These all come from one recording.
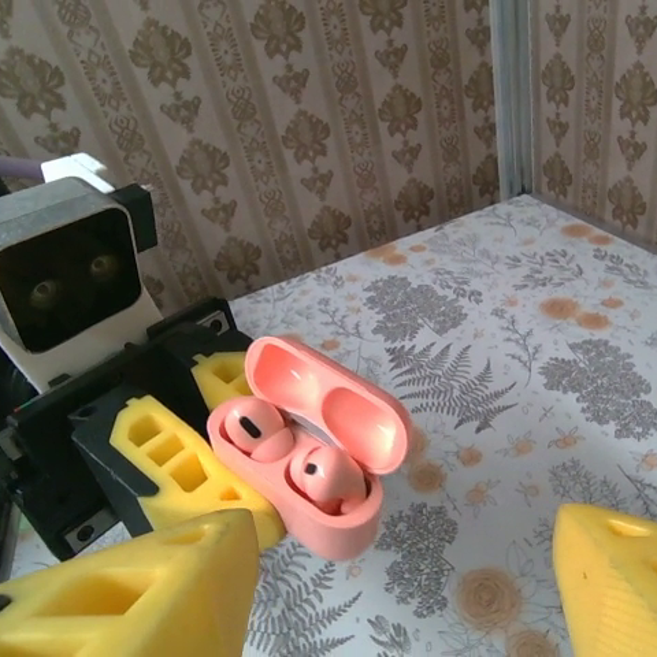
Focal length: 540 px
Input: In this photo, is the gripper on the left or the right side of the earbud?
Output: right
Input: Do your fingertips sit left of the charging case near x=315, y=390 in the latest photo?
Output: no
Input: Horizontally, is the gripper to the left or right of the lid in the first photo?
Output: right
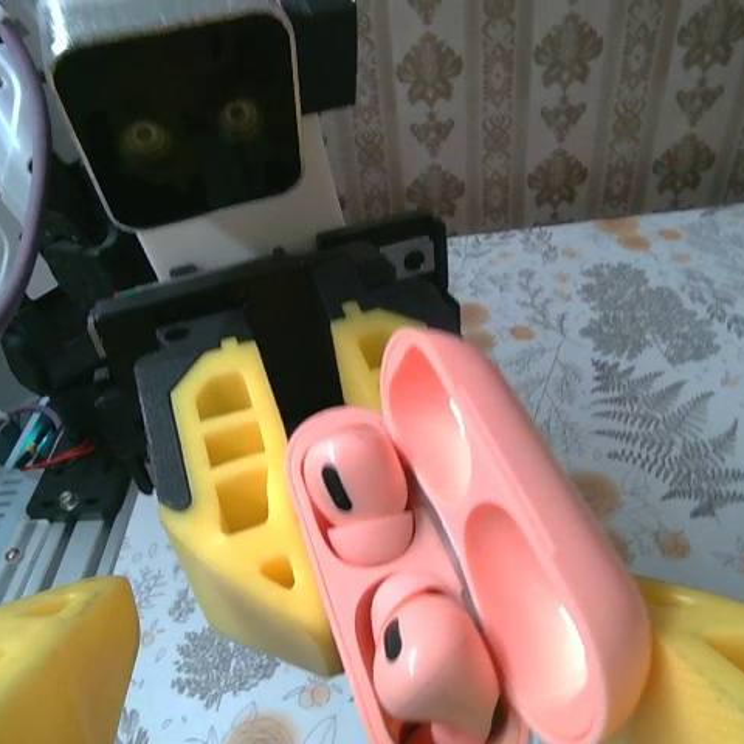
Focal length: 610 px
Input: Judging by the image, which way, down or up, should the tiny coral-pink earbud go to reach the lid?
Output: down
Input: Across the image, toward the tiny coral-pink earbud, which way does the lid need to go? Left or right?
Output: left
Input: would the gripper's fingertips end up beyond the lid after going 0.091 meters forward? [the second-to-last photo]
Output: yes
